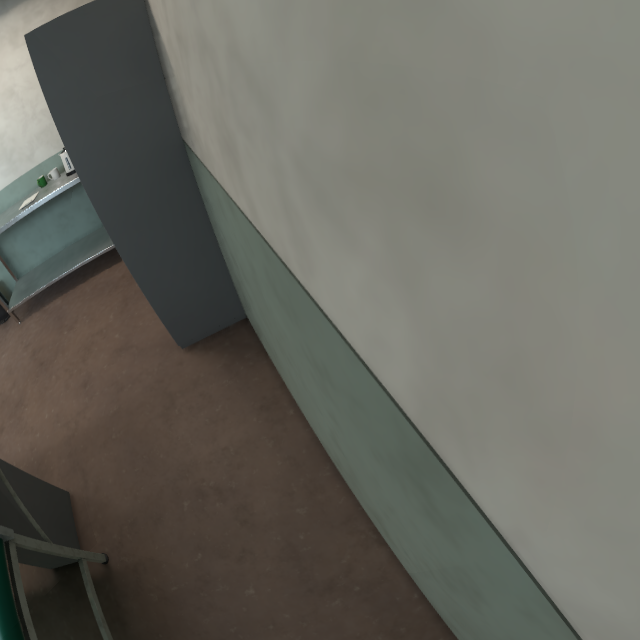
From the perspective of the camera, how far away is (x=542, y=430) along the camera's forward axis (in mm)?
151

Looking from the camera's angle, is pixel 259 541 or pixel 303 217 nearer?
pixel 303 217

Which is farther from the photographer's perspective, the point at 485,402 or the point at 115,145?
the point at 115,145

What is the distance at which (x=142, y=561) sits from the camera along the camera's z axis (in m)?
1.064

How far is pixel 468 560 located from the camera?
335mm

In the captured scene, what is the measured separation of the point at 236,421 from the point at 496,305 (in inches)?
60.58

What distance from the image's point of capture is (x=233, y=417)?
1.536 metres

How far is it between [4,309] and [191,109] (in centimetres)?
331.0

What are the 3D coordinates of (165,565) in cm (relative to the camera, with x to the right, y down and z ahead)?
(-68.2, 108.4, 106.0)

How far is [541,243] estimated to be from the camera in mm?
112

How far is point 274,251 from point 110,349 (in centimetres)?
193.3

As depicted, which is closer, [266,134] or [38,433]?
[266,134]

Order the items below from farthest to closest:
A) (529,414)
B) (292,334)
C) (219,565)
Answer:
(219,565), (292,334), (529,414)

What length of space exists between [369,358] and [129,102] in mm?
1260

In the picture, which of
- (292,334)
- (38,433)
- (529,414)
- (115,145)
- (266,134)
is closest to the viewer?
(529,414)

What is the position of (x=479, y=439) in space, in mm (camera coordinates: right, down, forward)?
(121, 91, 220)

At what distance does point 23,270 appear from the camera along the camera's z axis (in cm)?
242.4

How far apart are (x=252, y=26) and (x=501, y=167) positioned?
0.911 ft

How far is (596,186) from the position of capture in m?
0.078

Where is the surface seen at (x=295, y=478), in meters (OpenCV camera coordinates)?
(-0.106, 0.688, 1.316)

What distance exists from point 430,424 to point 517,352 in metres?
0.162

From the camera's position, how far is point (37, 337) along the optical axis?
82.04 inches

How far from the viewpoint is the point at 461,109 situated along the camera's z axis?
113 millimetres
